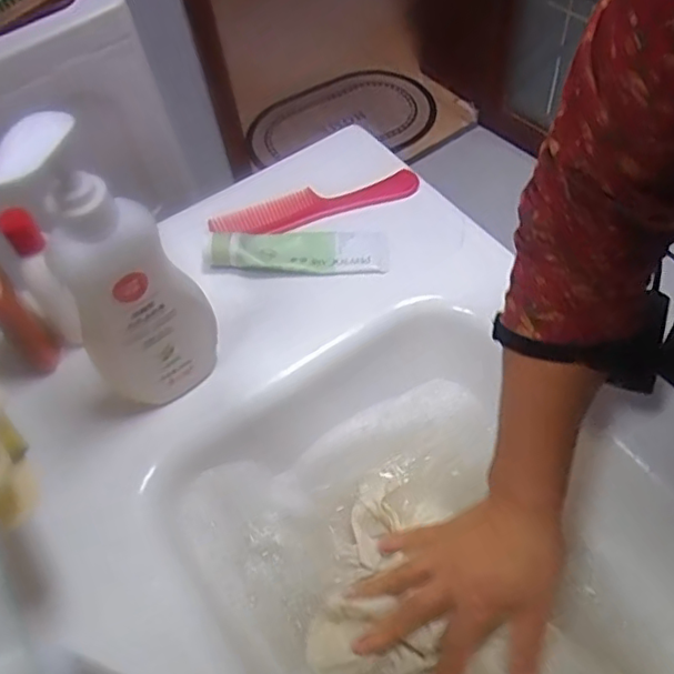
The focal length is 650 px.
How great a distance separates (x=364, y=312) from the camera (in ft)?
1.930

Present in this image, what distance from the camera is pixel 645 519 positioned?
49.1 cm

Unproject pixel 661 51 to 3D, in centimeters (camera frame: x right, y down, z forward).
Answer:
(13.6, -11.9, 27.2)

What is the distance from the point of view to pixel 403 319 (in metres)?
0.588

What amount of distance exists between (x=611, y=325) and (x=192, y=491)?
1.118 feet

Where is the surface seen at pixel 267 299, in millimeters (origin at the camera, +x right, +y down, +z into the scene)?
(-64, -34, 602)

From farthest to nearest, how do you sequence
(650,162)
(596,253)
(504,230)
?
(504,230) > (596,253) > (650,162)

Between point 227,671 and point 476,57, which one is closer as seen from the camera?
point 227,671

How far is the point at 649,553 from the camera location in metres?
0.486

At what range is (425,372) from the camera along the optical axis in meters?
0.596

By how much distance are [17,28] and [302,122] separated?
1.574 m

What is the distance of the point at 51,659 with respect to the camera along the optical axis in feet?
1.414

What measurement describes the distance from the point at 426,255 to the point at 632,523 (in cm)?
28.9

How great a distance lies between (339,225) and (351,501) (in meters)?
0.257

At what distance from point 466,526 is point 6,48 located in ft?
1.746

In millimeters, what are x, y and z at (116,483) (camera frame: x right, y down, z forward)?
(-166, 111, 496)

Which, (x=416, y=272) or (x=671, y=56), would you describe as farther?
(x=416, y=272)

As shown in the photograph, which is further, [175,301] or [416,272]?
[416,272]

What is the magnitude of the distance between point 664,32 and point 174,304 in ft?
1.117

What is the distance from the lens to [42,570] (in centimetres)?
45.3

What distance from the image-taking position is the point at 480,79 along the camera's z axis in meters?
1.759

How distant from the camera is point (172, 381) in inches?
20.62

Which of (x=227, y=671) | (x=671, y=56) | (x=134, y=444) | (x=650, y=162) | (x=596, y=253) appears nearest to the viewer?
(x=671, y=56)
